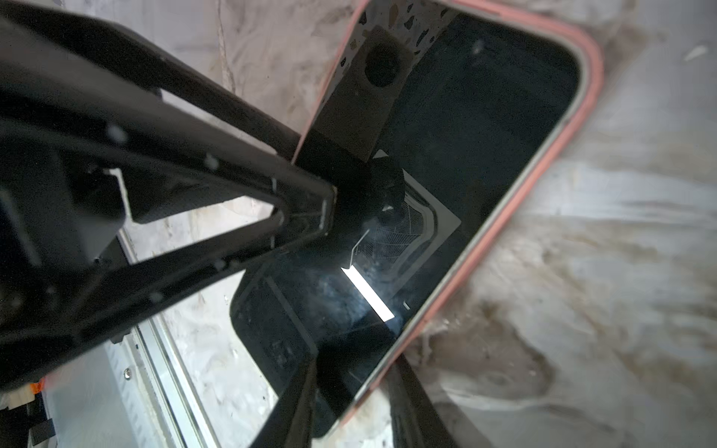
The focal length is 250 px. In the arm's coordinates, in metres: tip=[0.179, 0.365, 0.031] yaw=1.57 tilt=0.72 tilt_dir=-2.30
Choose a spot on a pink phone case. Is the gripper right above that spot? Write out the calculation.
Pink phone case: at (594, 70)
Where the gripper would land: (350, 365)
Error right in the image ≈ 0.068 m
Error up in the image ≈ 0.087 m
Image right, in the arm's axes = (cos(yaw), sin(yaw)) = (cos(1.57), sin(1.57)) = (0.001, 1.000)
Image up, in the arm's axes = (-sin(yaw), cos(yaw)) = (-1.000, 0.001)
Move = error right × image right + error up × image up = 0.068 × (0.001, 1.000) + 0.087 × (-1.000, 0.001) = (-0.087, 0.068) m
Target = tip + move = (0.179, 0.365) + (-0.087, 0.068) = (0.092, 0.433) m
Distance to move = √((-0.087)² + 0.068²) = 0.110 m
Lined up (within 0.02 m)? 0.110 ≥ 0.02, so no
